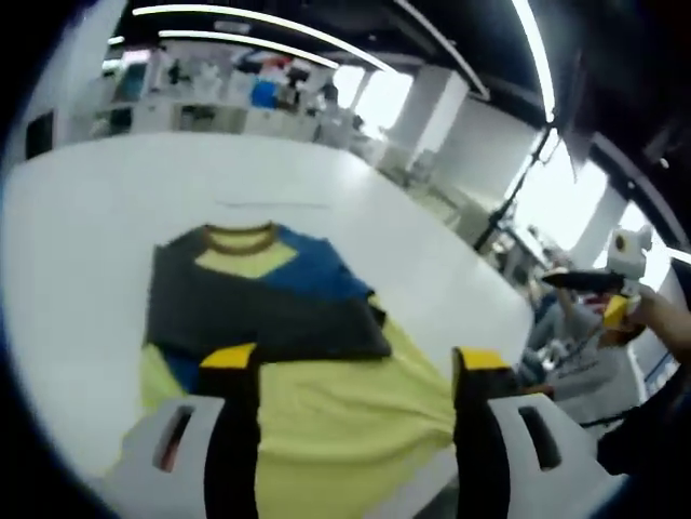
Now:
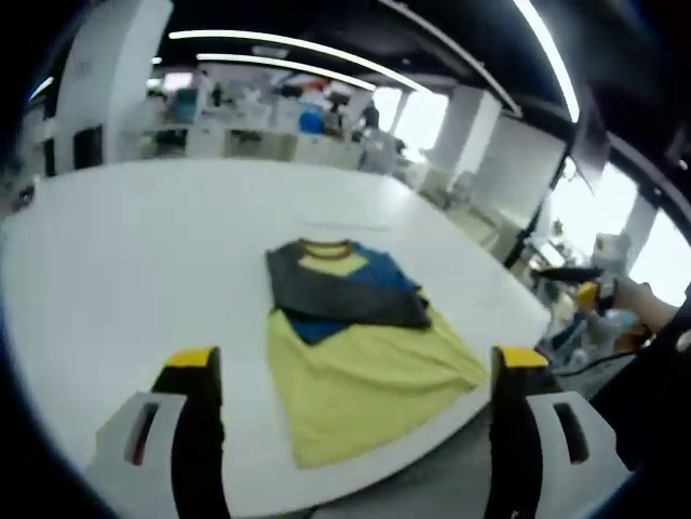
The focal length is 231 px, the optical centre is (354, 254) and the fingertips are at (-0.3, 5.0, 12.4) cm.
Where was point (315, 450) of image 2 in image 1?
out of view
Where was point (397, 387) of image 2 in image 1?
[337, 462]
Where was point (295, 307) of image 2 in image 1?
[175, 340]
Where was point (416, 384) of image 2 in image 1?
[368, 455]
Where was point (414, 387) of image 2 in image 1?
[365, 459]
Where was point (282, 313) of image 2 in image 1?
[156, 348]
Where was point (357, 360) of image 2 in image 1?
[269, 425]
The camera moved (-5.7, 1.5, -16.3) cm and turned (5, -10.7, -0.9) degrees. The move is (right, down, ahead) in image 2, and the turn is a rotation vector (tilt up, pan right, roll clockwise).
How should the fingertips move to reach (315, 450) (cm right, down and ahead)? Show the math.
In image 1: out of view, so can't triangulate
Estimated depth: about 19.5 cm
Right of the camera: about -4.6 cm
Down from the camera: about 23.2 cm
From the fingertips = (right, down, depth) - fingertips = (-4.6, 23.2, 19.5) - (-0.3, 5.0, 12.4) = (-4.3, 18.2, 7.1) cm
Between the fingers? no
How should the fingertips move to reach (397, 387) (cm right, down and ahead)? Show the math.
In image 1: (337, 462)
Lens distortion: too large to triangulate
Estimated depth: about 29.8 cm
Right of the camera: about 6.5 cm
Down from the camera: about 19.8 cm
From the fingertips = (right, down, depth) - fingertips = (6.5, 19.8, 29.8) - (-0.3, 5.0, 12.4) = (6.8, 14.8, 17.4) cm
Between the fingers? no
